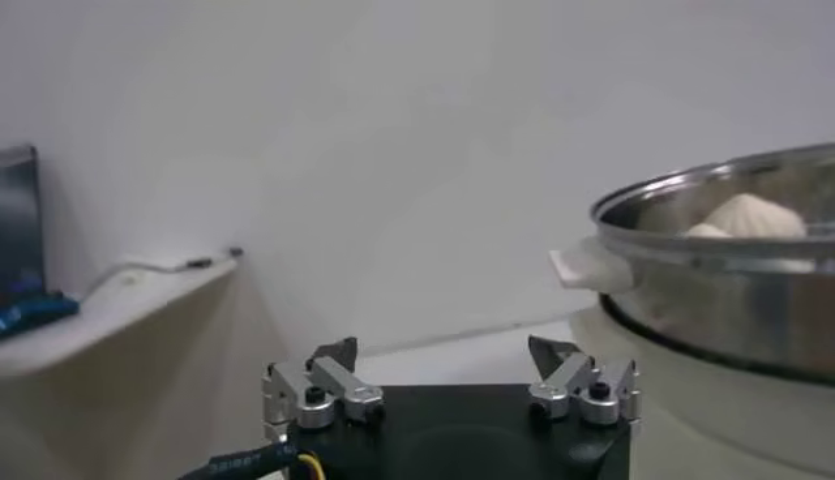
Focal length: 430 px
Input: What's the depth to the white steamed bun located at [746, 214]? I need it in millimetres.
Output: 346
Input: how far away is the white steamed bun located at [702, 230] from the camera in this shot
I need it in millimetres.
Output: 307
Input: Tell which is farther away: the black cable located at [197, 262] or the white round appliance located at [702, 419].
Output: black cable
